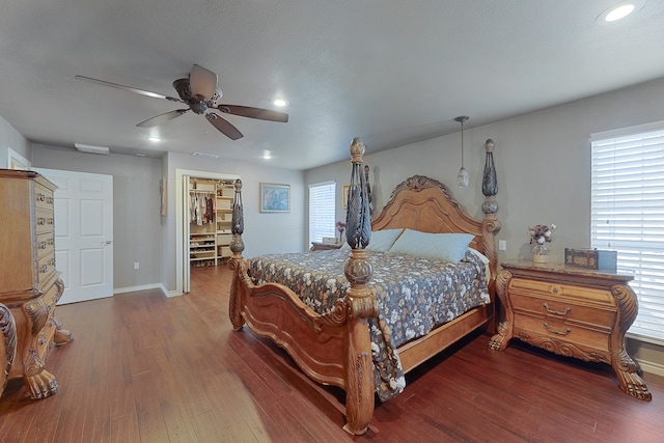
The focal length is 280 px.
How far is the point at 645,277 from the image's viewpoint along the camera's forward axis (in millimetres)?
2314

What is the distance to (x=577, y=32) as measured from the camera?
1.66 meters

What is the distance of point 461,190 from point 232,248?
2901 millimetres

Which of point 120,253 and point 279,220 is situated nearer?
point 120,253

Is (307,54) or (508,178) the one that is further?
(508,178)

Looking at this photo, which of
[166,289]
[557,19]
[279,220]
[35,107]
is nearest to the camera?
[557,19]

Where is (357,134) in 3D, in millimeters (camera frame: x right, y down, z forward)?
(336, -1150, 3670)

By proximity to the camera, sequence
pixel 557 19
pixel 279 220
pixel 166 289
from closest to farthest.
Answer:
pixel 557 19 → pixel 166 289 → pixel 279 220

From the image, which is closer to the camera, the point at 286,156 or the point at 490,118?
the point at 490,118

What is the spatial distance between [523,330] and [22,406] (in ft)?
13.0

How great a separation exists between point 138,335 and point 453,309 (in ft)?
10.7

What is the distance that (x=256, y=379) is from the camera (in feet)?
7.24

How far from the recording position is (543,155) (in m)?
2.87

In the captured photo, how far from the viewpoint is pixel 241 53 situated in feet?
6.07

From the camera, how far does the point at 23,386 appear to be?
2.16m

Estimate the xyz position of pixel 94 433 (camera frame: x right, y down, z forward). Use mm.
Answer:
(-1411, 1260, 1655)

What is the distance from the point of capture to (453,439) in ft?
5.22

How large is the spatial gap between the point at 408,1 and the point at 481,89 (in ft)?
4.37

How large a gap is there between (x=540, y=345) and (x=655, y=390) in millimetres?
687

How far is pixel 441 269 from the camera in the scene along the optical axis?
8.30 feet

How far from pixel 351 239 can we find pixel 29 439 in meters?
2.20

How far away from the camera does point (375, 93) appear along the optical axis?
246 cm

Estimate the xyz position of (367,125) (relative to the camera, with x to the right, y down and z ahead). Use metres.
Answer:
(0.43, -1.15, 3.30)
